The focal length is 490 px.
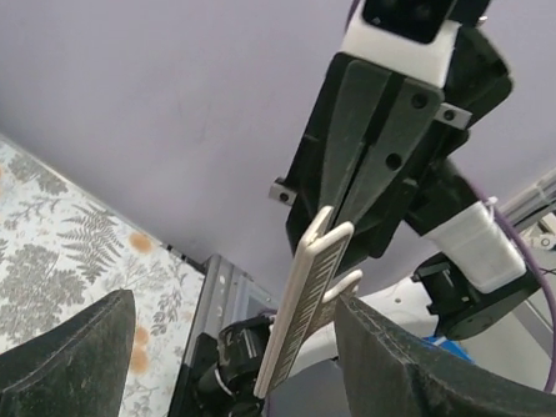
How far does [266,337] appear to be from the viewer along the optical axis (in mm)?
582

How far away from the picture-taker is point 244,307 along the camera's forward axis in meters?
0.83

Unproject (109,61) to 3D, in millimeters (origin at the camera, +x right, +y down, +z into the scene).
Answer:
(-243, -210, 701)

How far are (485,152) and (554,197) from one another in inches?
4.59

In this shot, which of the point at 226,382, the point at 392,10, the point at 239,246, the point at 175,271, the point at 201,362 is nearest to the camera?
the point at 392,10

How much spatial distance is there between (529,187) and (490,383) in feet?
2.56

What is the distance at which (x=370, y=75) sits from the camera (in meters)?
0.26

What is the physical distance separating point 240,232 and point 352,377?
72.6 cm

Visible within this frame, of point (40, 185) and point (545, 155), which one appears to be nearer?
point (40, 185)

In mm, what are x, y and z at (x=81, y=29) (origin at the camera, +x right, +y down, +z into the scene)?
(-274, -250, 679)

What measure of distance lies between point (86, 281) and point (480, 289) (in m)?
0.48

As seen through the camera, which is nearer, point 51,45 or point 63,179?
point 51,45

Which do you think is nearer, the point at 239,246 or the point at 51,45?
the point at 51,45

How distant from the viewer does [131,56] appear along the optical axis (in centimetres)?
69.6

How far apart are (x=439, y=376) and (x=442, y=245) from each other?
0.41m

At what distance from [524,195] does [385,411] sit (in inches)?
30.25

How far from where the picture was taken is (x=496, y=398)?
0.234 ft

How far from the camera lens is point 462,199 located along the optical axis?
0.41 metres

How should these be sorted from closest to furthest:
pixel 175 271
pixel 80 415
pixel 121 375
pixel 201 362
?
pixel 80 415 < pixel 121 375 < pixel 201 362 < pixel 175 271

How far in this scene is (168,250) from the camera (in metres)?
0.80

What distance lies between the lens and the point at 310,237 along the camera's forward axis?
0.15m

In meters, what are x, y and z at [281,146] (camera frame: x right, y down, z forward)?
(0.004, -0.093, 0.759)

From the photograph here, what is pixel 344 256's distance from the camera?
27.3 centimetres
